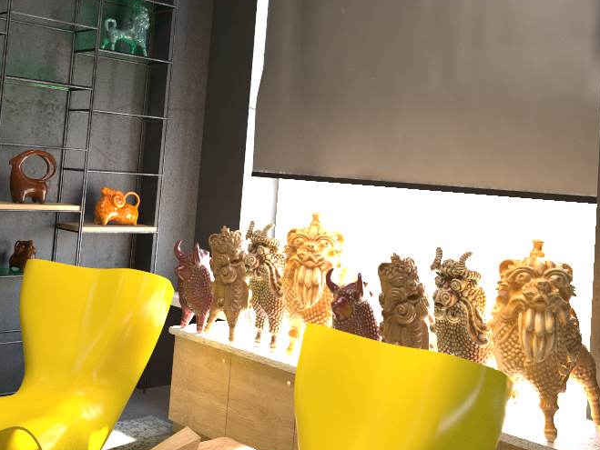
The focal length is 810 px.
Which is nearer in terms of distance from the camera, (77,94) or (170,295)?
(170,295)

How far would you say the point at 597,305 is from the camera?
116 inches

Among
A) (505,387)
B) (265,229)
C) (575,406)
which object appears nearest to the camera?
(505,387)

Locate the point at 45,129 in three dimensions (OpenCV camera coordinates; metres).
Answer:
(-1.43, -0.54, 4.57)

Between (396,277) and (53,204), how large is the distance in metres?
2.26

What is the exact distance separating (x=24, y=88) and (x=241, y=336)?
1839 mm

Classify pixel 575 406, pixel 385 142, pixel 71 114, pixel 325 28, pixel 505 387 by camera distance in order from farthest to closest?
1. pixel 71 114
2. pixel 325 28
3. pixel 385 142
4. pixel 575 406
5. pixel 505 387

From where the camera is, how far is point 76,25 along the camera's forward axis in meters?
4.34

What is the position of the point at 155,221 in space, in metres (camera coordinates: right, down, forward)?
(-0.86, -0.03, 4.92)

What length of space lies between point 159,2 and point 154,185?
1100 mm

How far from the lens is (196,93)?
198 inches

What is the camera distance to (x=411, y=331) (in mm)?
3079

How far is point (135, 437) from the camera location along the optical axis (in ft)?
13.5

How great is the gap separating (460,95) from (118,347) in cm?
184

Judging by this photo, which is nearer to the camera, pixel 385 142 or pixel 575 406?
pixel 575 406

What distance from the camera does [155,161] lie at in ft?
16.2

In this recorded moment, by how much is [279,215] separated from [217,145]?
575mm

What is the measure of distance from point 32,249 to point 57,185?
447 millimetres

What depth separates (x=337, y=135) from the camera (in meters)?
4.18

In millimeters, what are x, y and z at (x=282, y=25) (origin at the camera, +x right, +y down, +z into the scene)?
(-103, -1143, 4548)

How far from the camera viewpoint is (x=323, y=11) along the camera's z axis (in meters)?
4.27

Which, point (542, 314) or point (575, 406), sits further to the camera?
point (575, 406)

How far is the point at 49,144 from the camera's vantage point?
4.60m
